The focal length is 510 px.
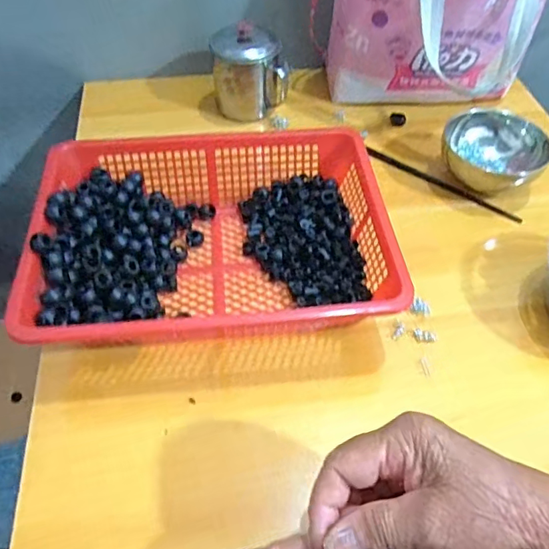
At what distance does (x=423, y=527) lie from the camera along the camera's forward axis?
0.242 meters

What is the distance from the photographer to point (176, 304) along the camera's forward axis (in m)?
0.463

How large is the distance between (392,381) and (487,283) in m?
0.149

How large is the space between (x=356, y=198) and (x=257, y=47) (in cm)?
24.6

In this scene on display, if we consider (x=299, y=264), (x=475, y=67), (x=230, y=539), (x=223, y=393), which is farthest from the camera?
(x=475, y=67)

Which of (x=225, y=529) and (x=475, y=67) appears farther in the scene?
(x=475, y=67)

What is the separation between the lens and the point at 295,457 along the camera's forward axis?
378 mm

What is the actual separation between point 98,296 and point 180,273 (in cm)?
8.7

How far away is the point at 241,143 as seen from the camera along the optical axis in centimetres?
50.8

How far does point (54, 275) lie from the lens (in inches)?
16.01

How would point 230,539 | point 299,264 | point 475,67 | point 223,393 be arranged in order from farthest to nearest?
point 475,67 → point 299,264 → point 223,393 → point 230,539

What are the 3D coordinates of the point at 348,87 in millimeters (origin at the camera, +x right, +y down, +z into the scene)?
(93, -236, 643)

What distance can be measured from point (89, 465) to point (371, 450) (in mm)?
217

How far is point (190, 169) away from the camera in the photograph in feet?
1.695

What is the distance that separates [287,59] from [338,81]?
10.2 cm

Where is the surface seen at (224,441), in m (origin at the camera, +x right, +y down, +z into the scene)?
(-0.038, 0.127, 0.387)

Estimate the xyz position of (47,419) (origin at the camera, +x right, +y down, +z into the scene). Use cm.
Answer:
(-17.3, 11.1, 38.8)

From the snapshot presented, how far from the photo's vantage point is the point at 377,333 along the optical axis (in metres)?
0.449

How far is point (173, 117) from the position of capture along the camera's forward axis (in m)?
0.645

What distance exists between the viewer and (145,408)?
40.2 cm

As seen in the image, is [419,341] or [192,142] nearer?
[419,341]

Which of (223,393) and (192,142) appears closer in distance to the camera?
(223,393)

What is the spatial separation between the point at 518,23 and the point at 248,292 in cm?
39.8
